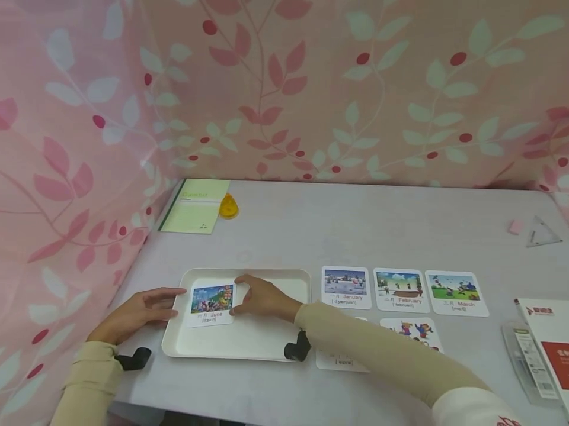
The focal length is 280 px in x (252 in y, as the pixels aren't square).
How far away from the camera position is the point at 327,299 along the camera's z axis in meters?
0.56

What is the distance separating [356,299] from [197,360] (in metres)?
0.33

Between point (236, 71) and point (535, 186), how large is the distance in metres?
0.79

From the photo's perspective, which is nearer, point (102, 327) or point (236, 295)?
point (102, 327)

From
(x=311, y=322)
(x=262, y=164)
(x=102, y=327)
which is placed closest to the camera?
(x=311, y=322)

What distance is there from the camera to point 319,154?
2.331ft

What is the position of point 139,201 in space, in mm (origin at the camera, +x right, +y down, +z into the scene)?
(-323, -27, 617)

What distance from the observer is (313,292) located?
0.57 m

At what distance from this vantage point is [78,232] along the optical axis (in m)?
0.47

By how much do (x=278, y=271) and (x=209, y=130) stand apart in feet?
1.35

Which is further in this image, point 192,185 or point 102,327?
point 192,185

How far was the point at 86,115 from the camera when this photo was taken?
44.7 centimetres

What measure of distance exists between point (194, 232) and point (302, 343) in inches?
16.01

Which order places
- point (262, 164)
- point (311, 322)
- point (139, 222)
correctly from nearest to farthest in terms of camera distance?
point (311, 322) → point (139, 222) → point (262, 164)

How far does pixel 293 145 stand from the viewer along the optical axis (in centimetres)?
68.9

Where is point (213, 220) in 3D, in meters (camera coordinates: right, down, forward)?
(-0.185, 0.022, 0.719)

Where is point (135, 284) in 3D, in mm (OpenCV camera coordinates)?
(-330, 176, 612)

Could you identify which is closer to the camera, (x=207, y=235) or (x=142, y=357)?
(x=142, y=357)

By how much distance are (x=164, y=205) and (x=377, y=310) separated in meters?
0.61

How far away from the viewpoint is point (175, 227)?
713 millimetres

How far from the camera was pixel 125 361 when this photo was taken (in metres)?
0.45

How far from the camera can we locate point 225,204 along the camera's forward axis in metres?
0.74

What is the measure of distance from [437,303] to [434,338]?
76 millimetres
